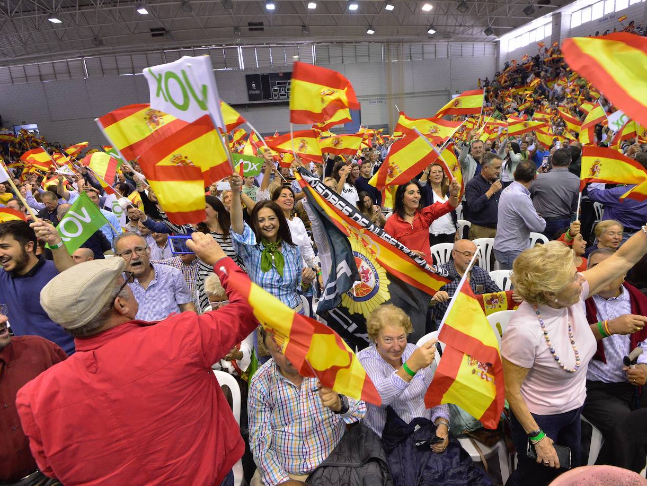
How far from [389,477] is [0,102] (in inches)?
1192

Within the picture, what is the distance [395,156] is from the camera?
388 cm

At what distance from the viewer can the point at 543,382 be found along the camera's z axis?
6.11ft

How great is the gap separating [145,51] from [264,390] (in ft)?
83.7

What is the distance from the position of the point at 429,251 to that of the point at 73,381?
3.30m

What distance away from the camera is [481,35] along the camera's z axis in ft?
84.0

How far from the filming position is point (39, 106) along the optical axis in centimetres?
2363

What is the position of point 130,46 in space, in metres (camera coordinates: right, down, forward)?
(-10.09, -10.27, 21.30)

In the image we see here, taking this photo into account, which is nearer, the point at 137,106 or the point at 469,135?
the point at 137,106

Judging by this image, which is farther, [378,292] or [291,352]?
[378,292]

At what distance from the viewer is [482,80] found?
26997mm

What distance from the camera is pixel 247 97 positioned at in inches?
941

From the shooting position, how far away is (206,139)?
2.28 m

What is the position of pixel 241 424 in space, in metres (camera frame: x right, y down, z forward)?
(-0.51, 1.13, 2.52)

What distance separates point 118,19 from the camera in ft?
62.0

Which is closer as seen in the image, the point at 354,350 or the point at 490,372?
the point at 490,372

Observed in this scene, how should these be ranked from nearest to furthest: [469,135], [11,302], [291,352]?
[291,352] → [11,302] → [469,135]

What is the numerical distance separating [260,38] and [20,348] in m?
23.5

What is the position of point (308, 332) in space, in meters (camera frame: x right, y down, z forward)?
(-0.05, 0.34, 1.52)

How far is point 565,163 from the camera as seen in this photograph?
4538 millimetres

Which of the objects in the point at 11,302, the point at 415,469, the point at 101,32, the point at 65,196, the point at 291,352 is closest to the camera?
the point at 291,352

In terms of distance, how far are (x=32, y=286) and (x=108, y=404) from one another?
1548 mm

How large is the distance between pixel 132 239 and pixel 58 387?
5.34ft
